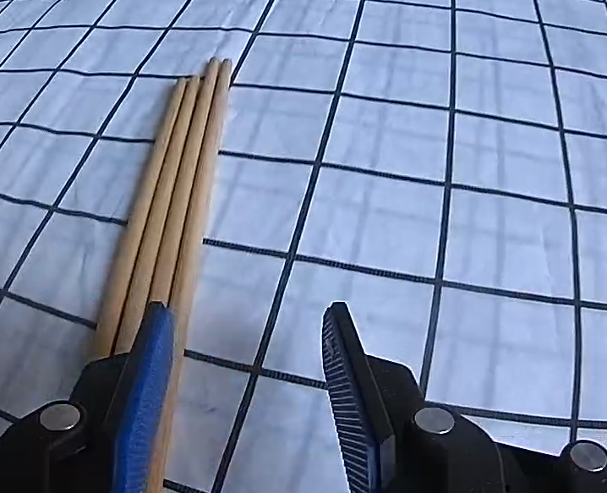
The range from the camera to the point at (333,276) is 17 centimetres.
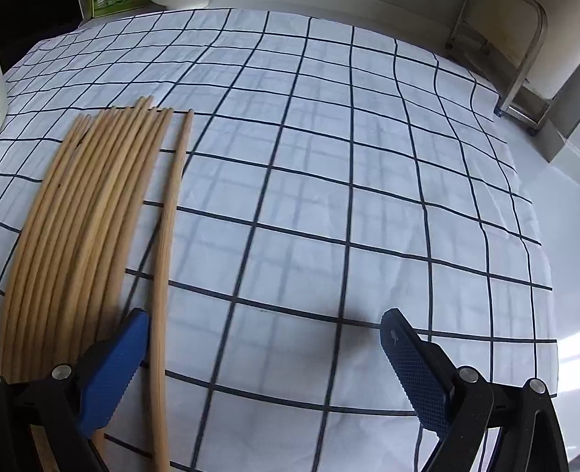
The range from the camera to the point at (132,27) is 25 centimetres.
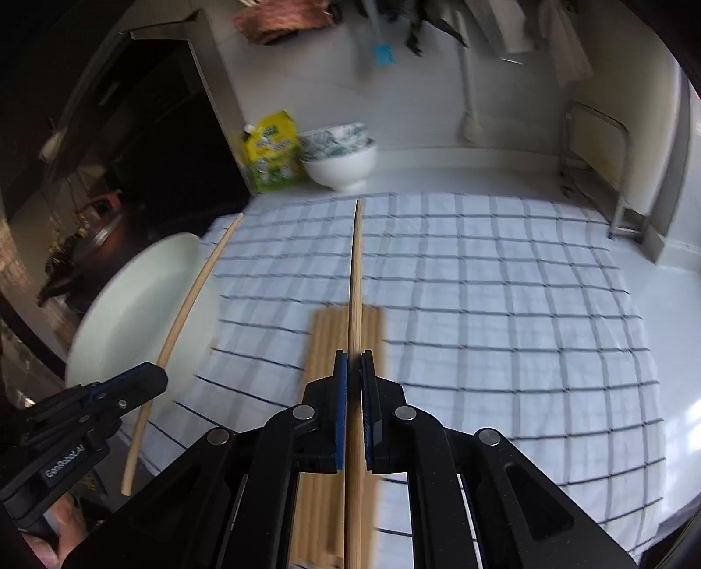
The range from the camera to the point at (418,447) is 6 centimetres.
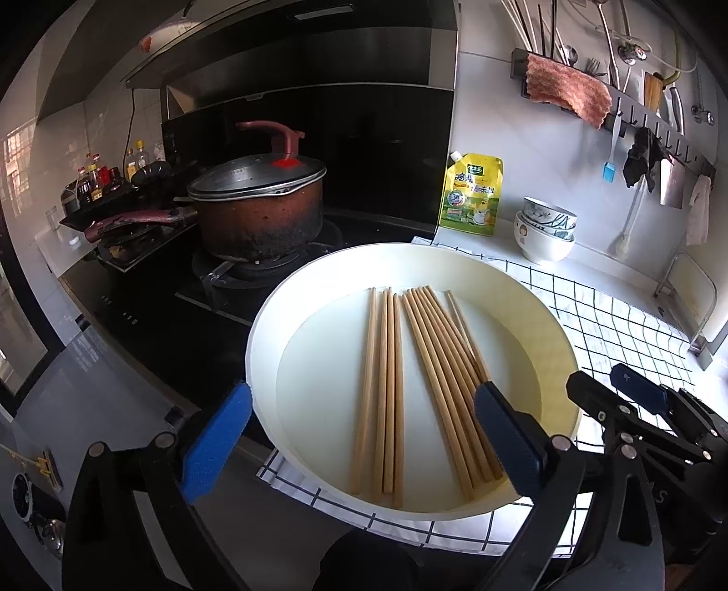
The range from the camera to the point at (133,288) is 40 centimetres.
